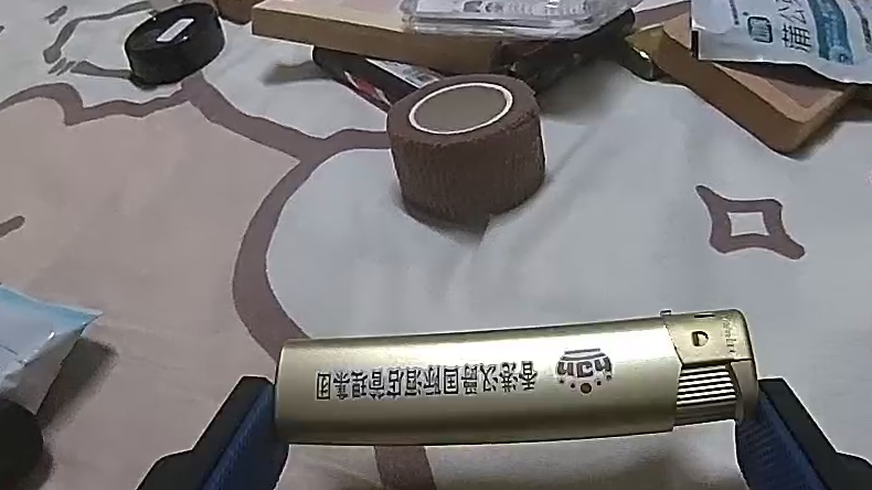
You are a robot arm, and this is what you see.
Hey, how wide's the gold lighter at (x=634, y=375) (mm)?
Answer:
18 millimetres.
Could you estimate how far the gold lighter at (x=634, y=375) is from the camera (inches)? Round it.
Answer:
4 inches.
